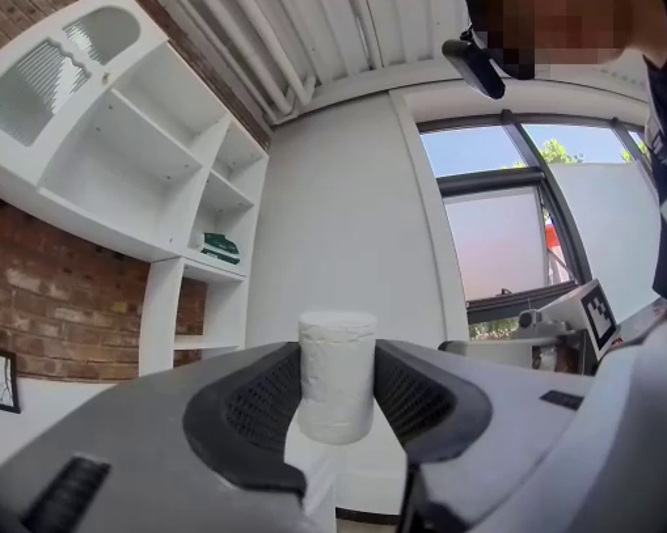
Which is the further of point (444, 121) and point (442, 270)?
point (444, 121)

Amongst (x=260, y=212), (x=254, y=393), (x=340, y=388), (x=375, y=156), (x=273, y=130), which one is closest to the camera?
(x=254, y=393)

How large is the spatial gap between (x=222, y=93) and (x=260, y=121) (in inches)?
18.12

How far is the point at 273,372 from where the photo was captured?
83 mm

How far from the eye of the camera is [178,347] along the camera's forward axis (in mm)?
466

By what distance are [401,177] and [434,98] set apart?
3.232ft

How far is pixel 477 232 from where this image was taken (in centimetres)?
118.5

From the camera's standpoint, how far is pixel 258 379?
0.072 metres

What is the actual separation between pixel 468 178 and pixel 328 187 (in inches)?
38.88

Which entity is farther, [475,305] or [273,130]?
[273,130]

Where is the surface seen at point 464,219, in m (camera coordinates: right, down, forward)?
(0.940, -0.319, 1.228)

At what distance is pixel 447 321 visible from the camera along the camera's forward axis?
0.750m

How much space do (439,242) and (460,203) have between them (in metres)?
0.703

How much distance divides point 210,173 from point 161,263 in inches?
14.29

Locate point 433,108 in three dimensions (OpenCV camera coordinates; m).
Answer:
(0.858, -1.334, 1.253)

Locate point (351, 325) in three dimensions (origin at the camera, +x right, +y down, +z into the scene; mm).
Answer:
(9, 30, 100)

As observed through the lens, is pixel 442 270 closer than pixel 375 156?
Yes

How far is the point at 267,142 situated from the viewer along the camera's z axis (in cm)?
149.5

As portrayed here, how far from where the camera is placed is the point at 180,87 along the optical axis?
1.547ft

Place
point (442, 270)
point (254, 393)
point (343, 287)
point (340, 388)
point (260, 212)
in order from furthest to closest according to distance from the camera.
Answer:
point (260, 212), point (343, 287), point (442, 270), point (340, 388), point (254, 393)

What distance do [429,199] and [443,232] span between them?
0.194m

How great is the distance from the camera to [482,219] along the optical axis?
1.182 metres

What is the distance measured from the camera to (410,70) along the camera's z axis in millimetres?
1050
